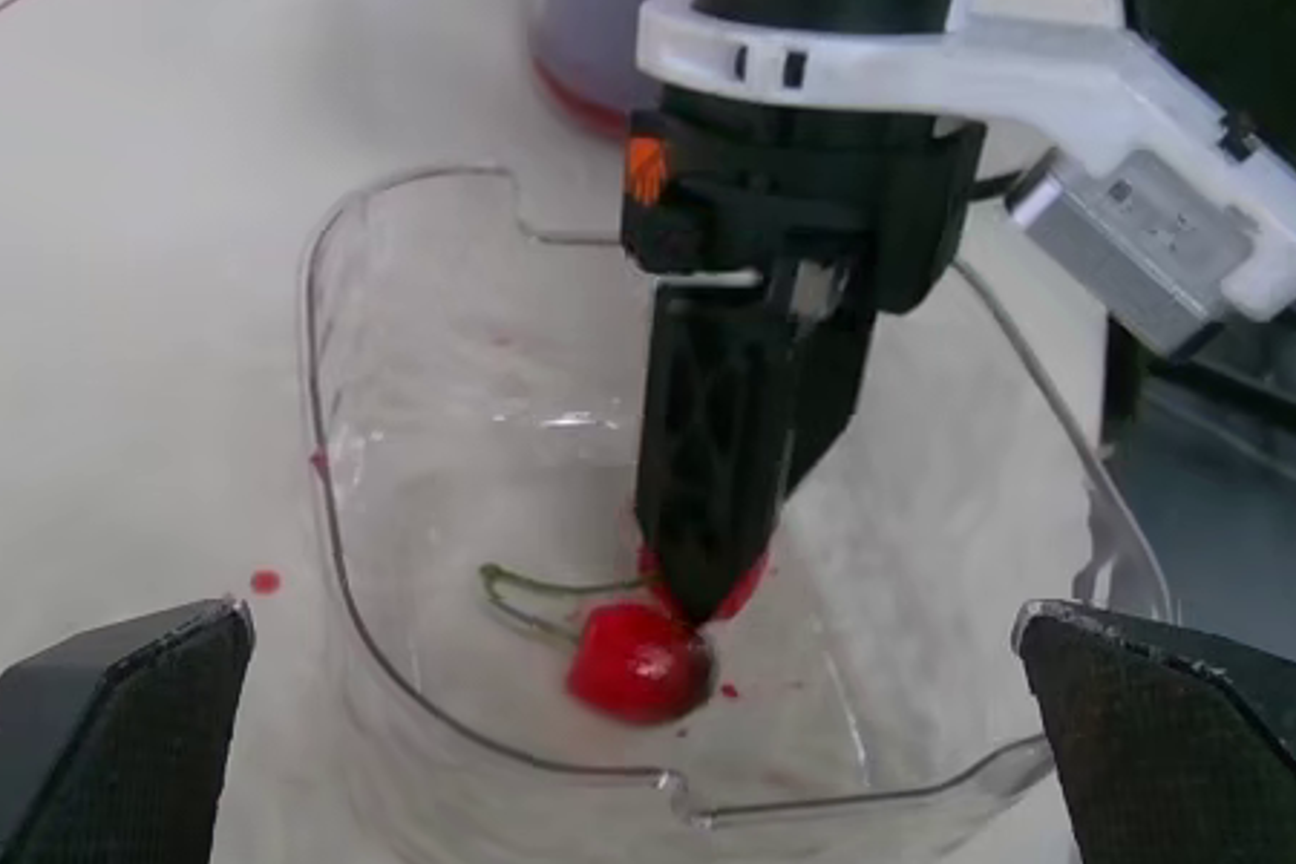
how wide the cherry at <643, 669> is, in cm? 3.1 cm
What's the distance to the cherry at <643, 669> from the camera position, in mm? 246 mm
